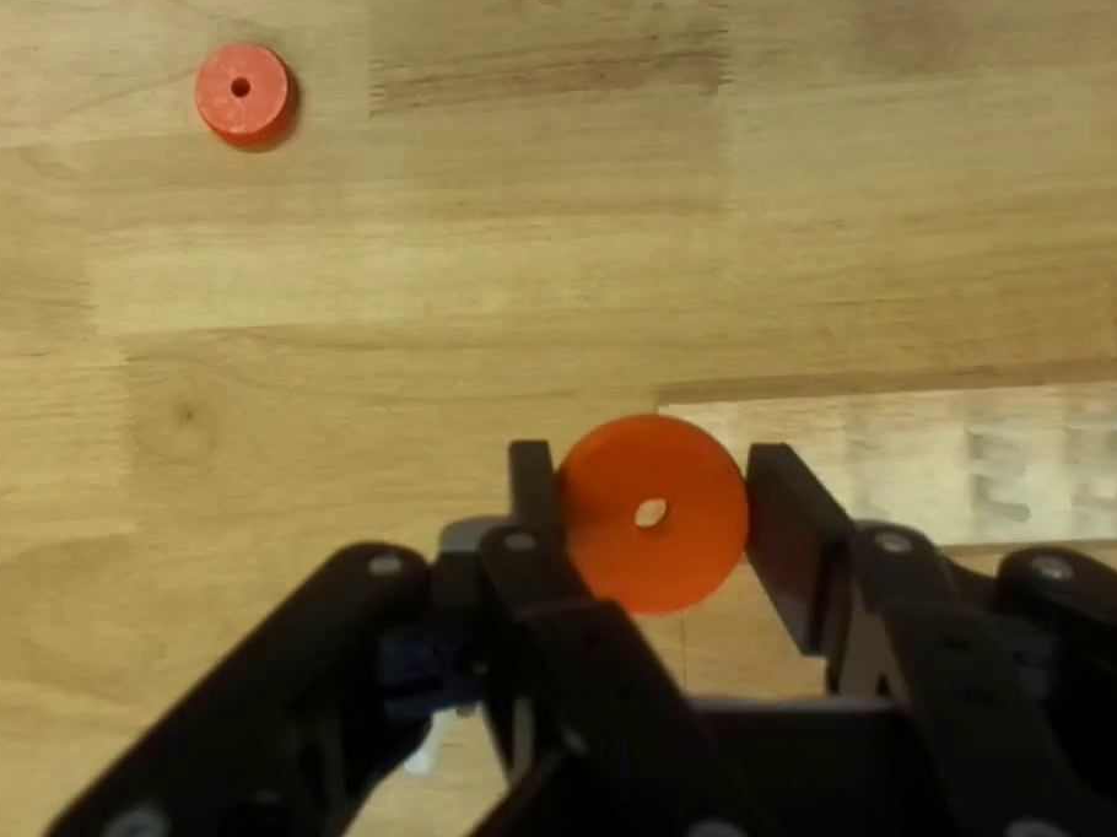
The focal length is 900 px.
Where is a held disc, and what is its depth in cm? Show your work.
Location: (652, 568)
Edge pixels: (646, 413), (664, 614)
Size in pixels = √((664 - 646)² + (614 - 413)²) = 202 px
Real size ≈ 3.7 cm
Depth = focal length × real size / size in pixels = 900 × 3.7 / 202 = 16.5 cm
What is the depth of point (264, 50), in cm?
33.6
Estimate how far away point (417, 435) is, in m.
0.335
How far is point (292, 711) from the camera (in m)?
0.092
